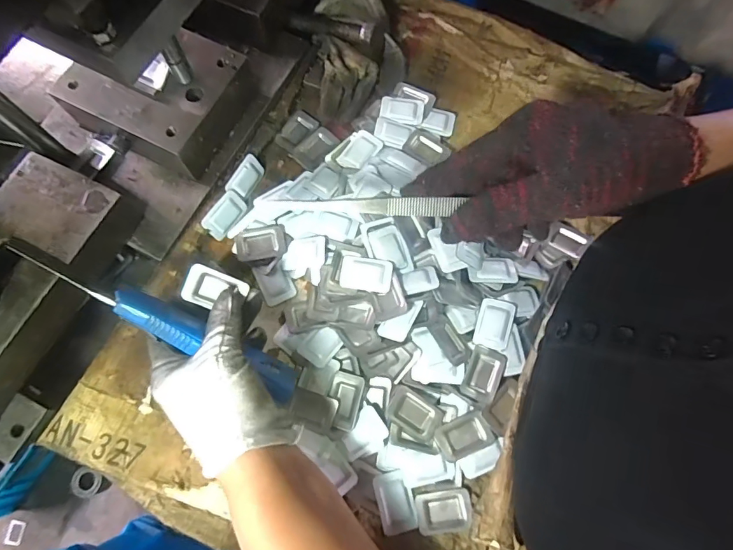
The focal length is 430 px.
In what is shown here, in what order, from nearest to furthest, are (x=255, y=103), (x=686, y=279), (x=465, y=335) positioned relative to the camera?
(x=686, y=279)
(x=465, y=335)
(x=255, y=103)

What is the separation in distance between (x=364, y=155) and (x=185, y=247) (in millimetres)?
171

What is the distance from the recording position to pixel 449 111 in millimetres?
415

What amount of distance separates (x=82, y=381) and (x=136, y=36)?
23.9 centimetres

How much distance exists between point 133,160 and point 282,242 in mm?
145

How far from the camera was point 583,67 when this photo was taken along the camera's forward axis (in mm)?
417

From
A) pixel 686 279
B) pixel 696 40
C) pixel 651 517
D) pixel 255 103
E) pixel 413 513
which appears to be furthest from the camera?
pixel 696 40

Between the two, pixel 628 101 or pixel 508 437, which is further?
pixel 628 101

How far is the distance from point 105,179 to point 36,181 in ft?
0.175

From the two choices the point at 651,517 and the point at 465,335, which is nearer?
the point at 651,517

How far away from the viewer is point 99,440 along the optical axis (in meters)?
0.312

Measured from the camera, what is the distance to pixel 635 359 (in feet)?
0.722

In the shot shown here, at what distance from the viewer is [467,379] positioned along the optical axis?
0.332 m

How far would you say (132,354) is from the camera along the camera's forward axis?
0.329 m

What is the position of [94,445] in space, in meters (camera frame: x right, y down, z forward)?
(-0.196, 0.123, 0.311)

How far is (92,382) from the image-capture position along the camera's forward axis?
31.6 cm

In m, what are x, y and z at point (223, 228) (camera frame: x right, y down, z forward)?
(-0.121, -0.039, 0.365)

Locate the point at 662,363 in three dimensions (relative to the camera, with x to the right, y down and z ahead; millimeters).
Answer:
(143, 43, 209)

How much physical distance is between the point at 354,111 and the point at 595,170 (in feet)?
0.732

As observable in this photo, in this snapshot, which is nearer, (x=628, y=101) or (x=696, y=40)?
(x=628, y=101)

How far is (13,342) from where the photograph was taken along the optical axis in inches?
11.28

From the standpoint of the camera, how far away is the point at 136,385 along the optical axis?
32.7 cm

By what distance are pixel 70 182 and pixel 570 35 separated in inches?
29.53
